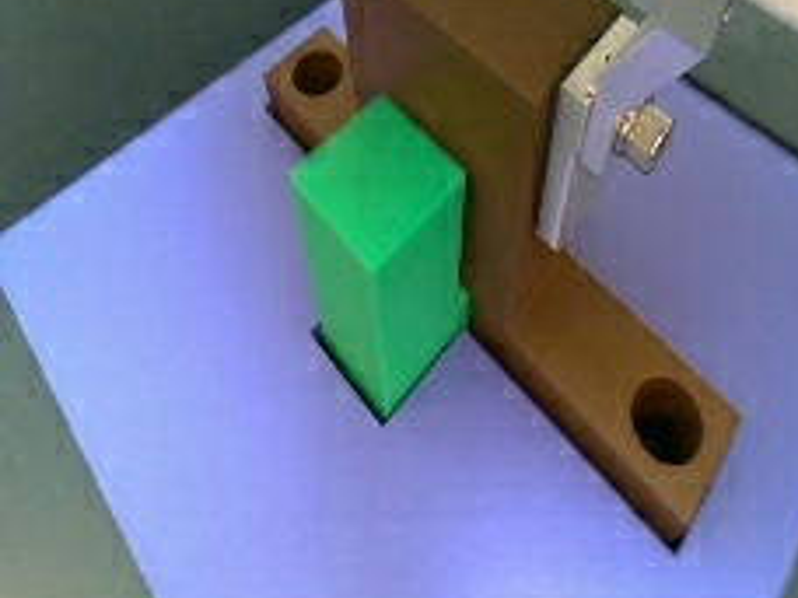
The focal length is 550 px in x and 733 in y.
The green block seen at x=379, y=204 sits 13 cm from the camera.
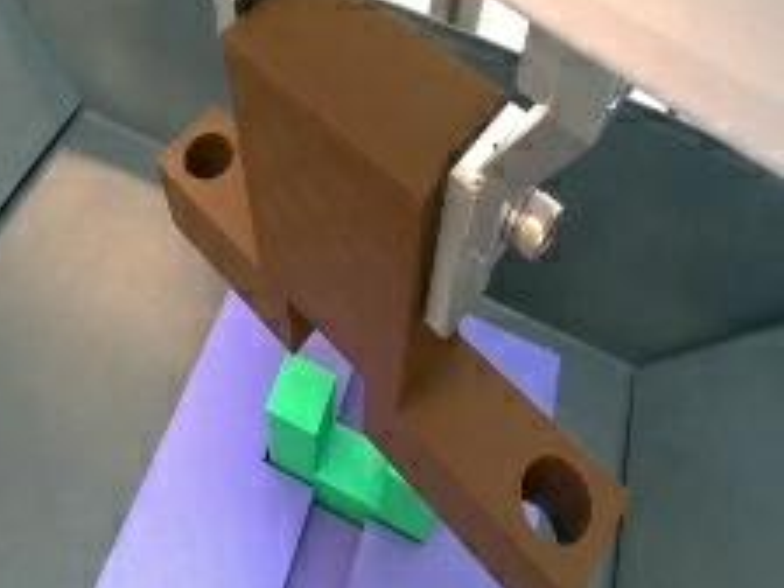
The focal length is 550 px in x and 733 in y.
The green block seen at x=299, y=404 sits 30 cm from the camera.
